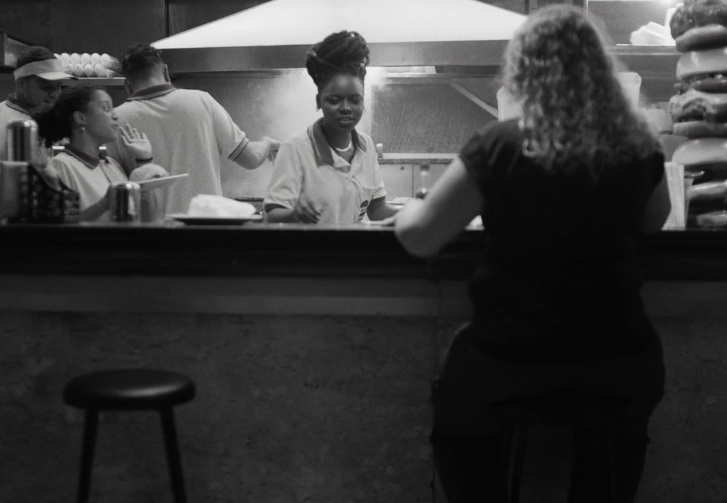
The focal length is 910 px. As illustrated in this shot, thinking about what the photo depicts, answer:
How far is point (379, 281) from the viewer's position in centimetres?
245

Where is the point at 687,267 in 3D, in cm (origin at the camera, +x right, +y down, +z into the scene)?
(85, 4, 240)

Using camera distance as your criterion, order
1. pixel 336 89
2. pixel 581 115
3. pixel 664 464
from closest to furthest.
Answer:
pixel 581 115 < pixel 664 464 < pixel 336 89

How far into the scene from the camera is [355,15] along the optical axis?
471 cm

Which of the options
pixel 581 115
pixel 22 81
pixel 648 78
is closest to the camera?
pixel 581 115

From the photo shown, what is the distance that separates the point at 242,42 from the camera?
15.6 feet

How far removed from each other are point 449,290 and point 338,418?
46cm

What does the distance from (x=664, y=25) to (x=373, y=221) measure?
2.61 m

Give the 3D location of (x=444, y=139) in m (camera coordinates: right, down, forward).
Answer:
(0.47, -0.65, 5.37)

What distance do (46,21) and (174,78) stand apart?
2.69ft

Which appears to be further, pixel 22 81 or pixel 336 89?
pixel 22 81

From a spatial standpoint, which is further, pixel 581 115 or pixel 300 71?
pixel 300 71

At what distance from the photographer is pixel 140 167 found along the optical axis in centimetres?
363

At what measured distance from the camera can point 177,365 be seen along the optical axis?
2.50m

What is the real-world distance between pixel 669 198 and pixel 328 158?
5.30 feet

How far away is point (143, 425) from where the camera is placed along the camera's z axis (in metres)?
2.52

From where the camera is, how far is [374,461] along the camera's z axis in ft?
8.18

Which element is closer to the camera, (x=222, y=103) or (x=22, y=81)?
(x=22, y=81)

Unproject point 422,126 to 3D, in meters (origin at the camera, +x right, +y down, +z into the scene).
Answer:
(0.35, -0.73, 5.37)

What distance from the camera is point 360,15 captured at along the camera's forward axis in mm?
4706

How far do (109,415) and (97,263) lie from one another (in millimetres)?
428

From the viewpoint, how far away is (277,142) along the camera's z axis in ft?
15.4

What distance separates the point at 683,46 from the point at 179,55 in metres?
2.94
